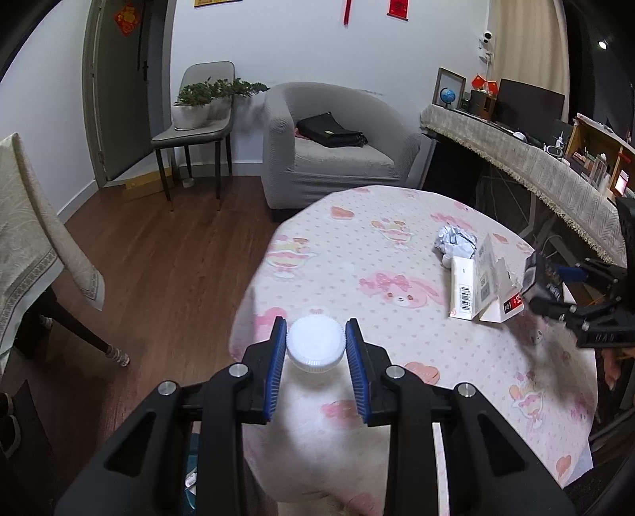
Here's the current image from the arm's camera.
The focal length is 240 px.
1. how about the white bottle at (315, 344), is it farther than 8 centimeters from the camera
Yep.
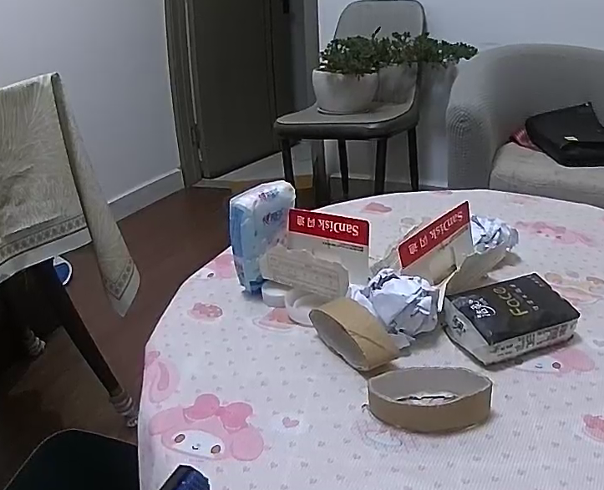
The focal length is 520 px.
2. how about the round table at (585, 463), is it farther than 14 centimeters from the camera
Yep.
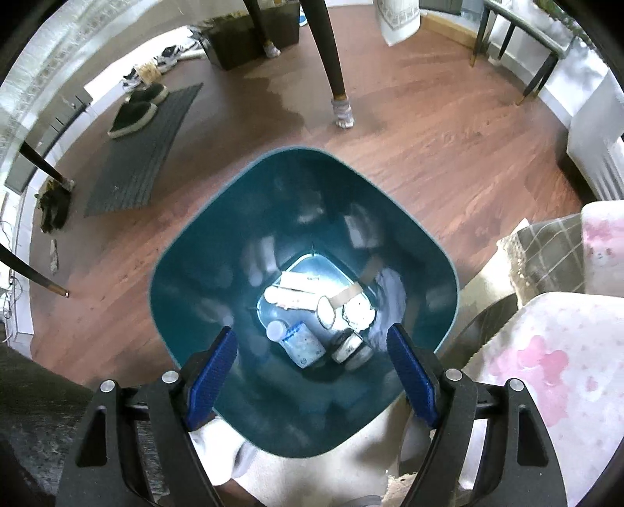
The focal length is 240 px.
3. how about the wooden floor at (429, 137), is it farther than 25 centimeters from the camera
Yep.
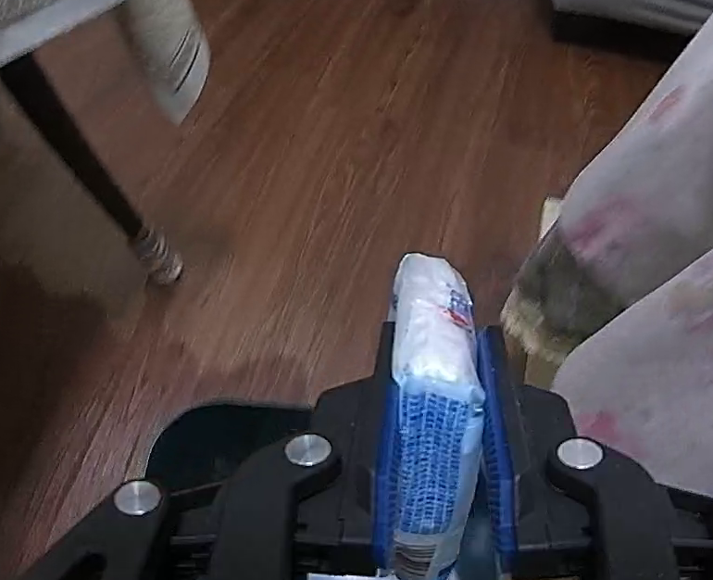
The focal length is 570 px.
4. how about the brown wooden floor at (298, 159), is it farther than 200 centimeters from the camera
Nope.
